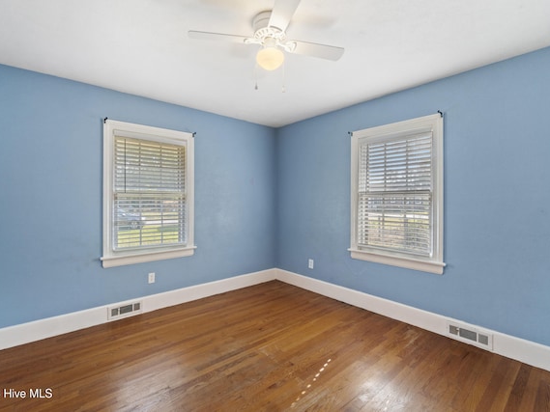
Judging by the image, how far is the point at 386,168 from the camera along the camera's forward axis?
10.3 feet

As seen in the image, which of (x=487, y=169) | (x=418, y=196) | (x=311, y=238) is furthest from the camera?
(x=311, y=238)

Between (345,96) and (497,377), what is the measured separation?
9.56 ft

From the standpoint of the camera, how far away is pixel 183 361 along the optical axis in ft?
7.35

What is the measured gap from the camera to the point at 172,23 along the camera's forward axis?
74.6 inches

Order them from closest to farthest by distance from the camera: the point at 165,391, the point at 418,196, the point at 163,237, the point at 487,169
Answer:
the point at 165,391 < the point at 487,169 < the point at 418,196 < the point at 163,237

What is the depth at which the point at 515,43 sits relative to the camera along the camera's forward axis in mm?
2097

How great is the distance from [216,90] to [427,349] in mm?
3270

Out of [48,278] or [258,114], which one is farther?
[258,114]

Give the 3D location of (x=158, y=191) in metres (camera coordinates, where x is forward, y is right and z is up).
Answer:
(3.32, -1.41, 0.18)

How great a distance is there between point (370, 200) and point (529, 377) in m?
1.99

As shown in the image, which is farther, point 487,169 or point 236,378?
point 487,169

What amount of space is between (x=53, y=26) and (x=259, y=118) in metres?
2.51

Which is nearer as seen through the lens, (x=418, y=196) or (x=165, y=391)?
(x=165, y=391)

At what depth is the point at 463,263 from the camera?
2.57m

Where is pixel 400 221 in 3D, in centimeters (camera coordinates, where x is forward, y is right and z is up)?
(303, 139, -17)

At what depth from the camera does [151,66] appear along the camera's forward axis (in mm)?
2472

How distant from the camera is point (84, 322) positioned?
110 inches

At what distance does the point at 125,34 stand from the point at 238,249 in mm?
2896

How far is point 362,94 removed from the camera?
10.2 ft

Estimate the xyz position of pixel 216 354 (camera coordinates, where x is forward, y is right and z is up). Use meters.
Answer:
(2.34, -0.50, -1.27)

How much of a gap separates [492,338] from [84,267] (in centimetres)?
389

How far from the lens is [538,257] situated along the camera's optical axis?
2.17 m
